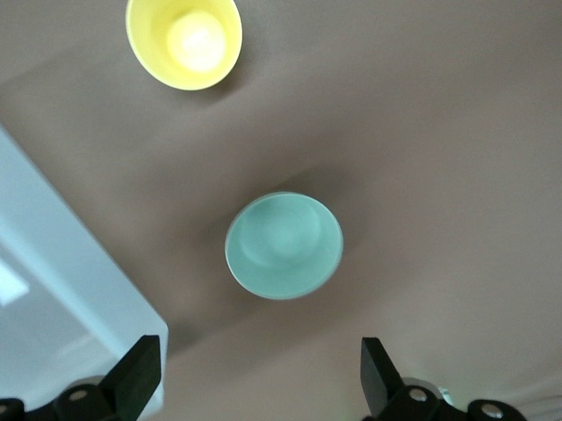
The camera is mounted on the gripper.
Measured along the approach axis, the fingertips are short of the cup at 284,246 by 0.202 m.
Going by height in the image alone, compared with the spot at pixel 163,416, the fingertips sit higher.
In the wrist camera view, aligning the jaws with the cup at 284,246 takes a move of 0.010 m to the right and 0.011 m up.
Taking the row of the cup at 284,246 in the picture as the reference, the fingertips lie below it.
